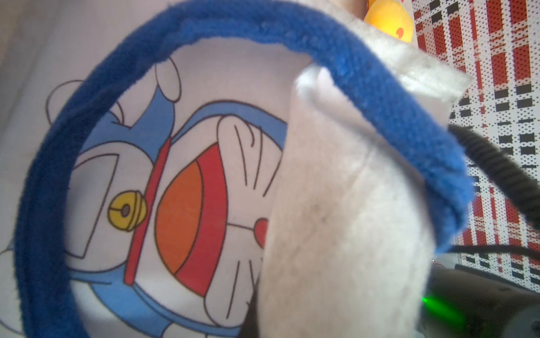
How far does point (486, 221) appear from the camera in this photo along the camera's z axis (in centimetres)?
57.0

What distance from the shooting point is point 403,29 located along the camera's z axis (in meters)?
0.348

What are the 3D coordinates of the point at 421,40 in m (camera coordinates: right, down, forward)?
(0.450, -0.353, 0.563)

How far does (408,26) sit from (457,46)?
295 millimetres

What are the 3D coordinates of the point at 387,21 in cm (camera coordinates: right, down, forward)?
(21.2, -24.7, 34.1)

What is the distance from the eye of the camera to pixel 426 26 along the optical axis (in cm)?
54.5

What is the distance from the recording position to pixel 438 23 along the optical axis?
523 mm

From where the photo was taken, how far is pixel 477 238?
600 mm

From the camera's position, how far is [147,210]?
0.121 m

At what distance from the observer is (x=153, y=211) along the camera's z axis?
121 millimetres

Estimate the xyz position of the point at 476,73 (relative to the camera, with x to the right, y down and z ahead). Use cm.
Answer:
(54.0, -23.0, 49.5)

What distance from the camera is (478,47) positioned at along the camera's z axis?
1.568ft

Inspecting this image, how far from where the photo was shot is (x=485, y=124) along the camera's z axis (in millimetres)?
511
